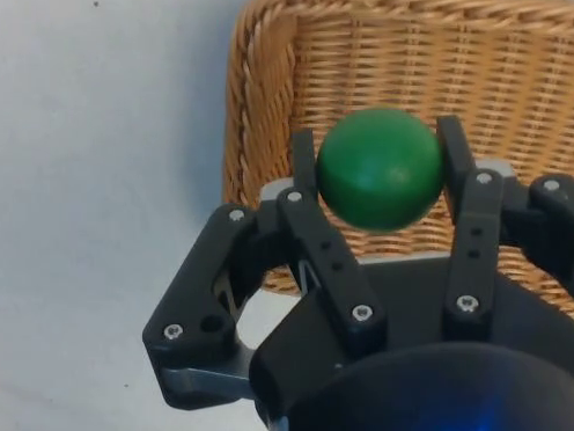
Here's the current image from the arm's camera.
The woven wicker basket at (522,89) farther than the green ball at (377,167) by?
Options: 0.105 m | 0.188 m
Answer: 0.188 m
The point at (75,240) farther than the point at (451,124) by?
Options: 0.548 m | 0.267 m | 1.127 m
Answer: 0.267 m
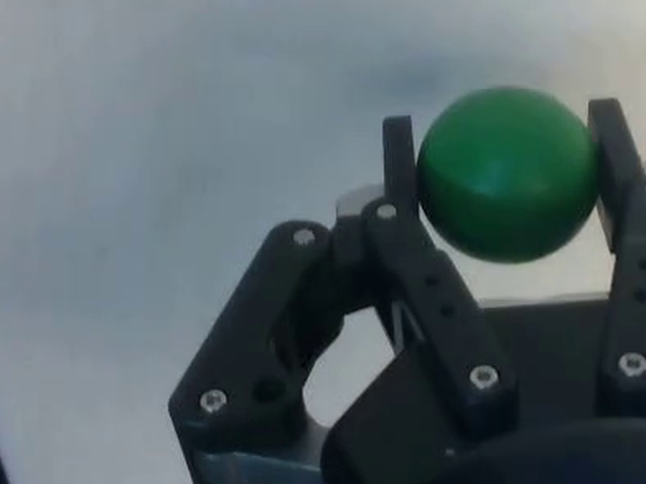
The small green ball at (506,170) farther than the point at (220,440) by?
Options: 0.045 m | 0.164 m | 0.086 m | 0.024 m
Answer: 0.045 m
